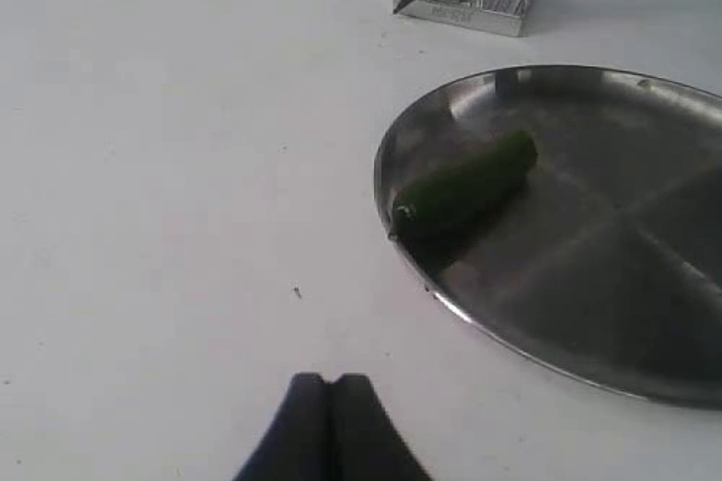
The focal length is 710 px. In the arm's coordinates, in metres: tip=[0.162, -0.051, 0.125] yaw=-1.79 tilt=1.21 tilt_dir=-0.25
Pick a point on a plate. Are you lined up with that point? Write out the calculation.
Plate: pixel (612, 291)
Going straight down, the gripper lands: below the image
Gap right in the image ~ 0.140 m
Gap up in the image ~ 0.159 m
Image right, in the arm's axes = (cos(yaw), sin(yaw)) = (cos(-1.79), sin(-1.79)) = (-0.217, -0.976)
Image up, in the arm's axes = (-sin(yaw), cos(yaw)) = (0.976, -0.217)
Move = gap right * image right + gap up * image up = 0.140 * (-0.217, -0.976) + 0.159 * (0.976, -0.217) = (0.125, -0.171) m
New position = tip + move = (0.162, -0.051) + (0.125, -0.171) = (0.287, -0.222) m
Length of the move = sqrt(0.125**2 + (-0.171)**2) = 0.212 m
Lined up (within 0.02 m)? 0.212 >= 0.02, so no
